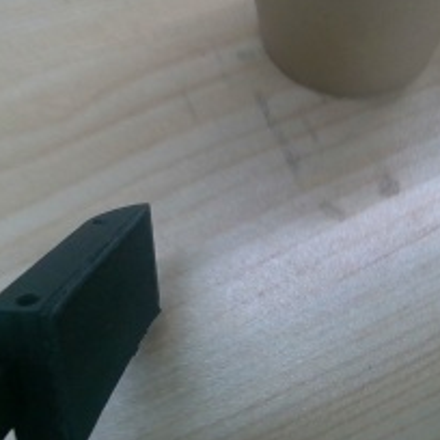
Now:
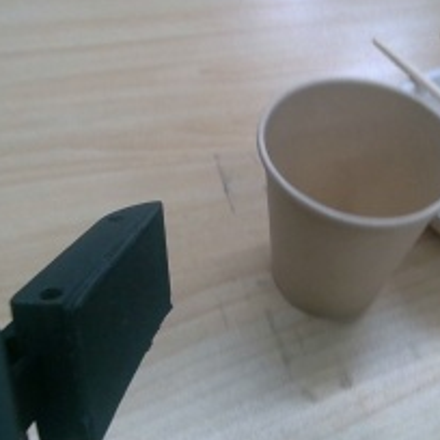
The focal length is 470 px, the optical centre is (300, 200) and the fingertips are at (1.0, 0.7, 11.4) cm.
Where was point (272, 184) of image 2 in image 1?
out of view
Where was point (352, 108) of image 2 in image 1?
out of view
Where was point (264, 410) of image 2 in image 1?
[263, 236]
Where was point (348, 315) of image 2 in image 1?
[385, 92]
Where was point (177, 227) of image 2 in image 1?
out of view
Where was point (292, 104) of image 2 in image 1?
out of view
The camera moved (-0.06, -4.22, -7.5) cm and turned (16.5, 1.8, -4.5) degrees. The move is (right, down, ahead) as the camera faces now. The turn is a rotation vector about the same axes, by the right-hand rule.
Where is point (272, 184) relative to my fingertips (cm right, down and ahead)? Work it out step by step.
Match in image 1: out of view, so can't triangulate
Depth by eye ≈ 15.4 cm
Right of the camera = (x - centre x) · depth / focal length = (272 - 300) · 15.4 / 470 = -0.9 cm
Down from the camera = (y - centre y) · depth / focal length = (184 - 200) · 15.4 / 470 = -0.5 cm
Offset = (right, down, depth) - fingertips = (-0.9, -0.5, 15.4) - (1.0, 0.7, 11.4) = (-1.9, -1.2, 4.0) cm
Between the fingers? no
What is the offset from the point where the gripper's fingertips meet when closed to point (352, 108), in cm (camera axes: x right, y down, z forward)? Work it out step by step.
Match in image 1: out of view, so can't triangulate
Depth by eye ≈ 19.6 cm
Right of the camera = (x - centre x) · depth / focal length = (352 - 300) · 19.6 / 470 = 2.2 cm
Down from the camera = (y - centre y) · depth / focal length = (108 - 200) · 19.6 / 470 = -3.8 cm
Offset = (right, down, depth) - fingertips = (2.2, -3.8, 19.6) - (1.0, 0.7, 11.4) = (1.2, -4.5, 8.2) cm
Between the fingers? no
